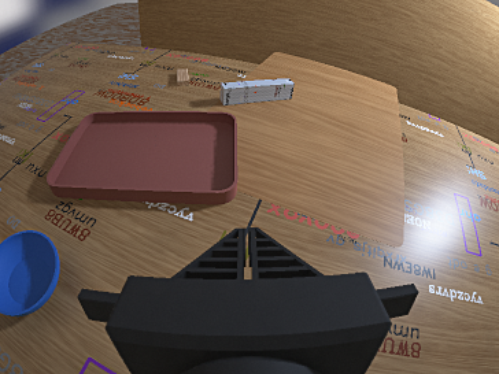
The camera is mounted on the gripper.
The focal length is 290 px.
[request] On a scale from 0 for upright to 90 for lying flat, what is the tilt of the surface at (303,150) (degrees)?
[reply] 90°
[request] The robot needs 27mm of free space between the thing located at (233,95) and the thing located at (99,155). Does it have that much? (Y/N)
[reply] Y
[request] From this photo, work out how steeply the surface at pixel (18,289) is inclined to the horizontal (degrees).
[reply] 0°
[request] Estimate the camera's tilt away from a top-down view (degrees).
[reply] 44°
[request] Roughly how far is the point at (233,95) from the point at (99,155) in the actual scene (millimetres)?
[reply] 211mm
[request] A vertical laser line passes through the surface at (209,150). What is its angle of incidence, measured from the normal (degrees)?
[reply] 0°
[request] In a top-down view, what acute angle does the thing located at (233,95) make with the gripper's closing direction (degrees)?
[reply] 18°
